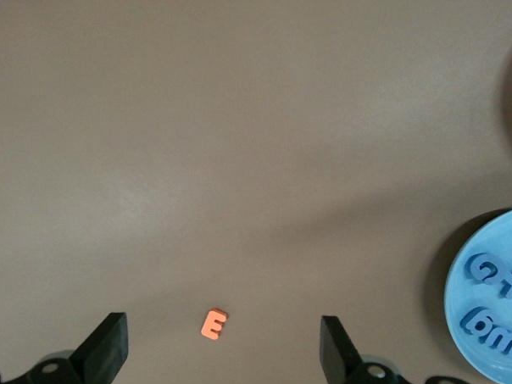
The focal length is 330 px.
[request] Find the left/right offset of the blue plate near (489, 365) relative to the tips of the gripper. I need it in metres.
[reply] right by 0.269 m
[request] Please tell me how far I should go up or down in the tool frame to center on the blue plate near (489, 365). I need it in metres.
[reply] down by 0.122 m
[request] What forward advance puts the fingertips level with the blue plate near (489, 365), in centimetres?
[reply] 17.2 cm
